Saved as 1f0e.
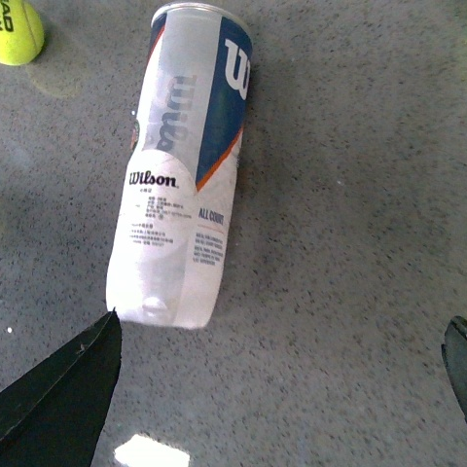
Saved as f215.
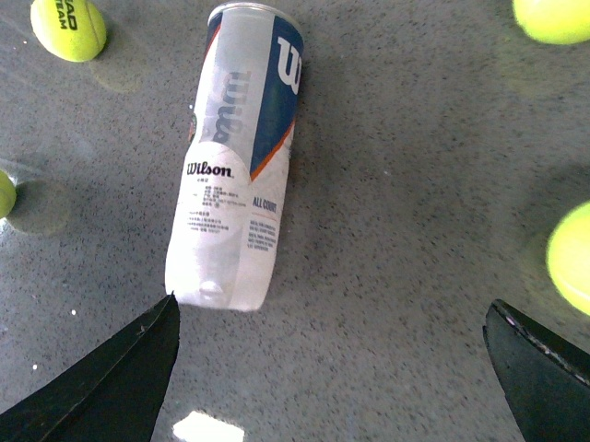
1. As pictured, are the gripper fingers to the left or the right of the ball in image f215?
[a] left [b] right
b
